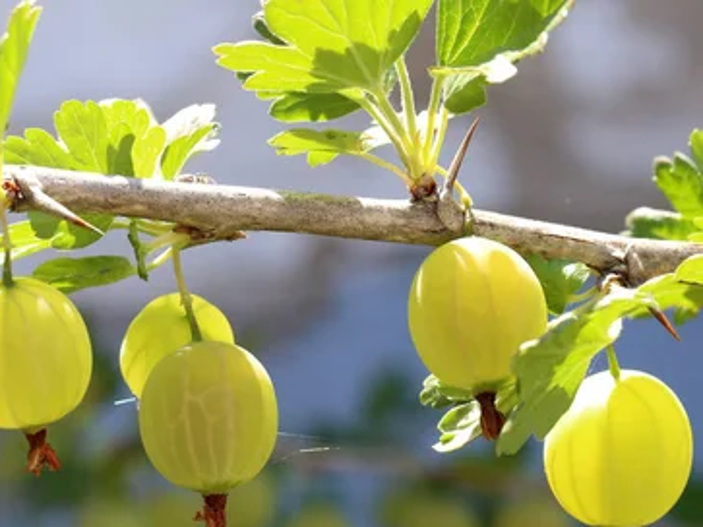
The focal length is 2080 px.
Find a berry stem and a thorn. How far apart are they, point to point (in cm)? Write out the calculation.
Berry stem: at (184, 295), depth ~ 26.6 cm
Thorn: at (41, 202), depth ~ 24.3 cm
Offset in the image plane ~ 2.0 cm
Depth offset = 26.6 - 24.3 = 2.3 cm
Straight-line distance = sqrt(offset in the image plane**2 + depth offset**2) = sqrt(2.0**2 + 2.3**2) = 3.0 cm
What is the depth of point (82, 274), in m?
0.270
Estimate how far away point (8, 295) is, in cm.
24.5
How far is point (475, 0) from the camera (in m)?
0.266
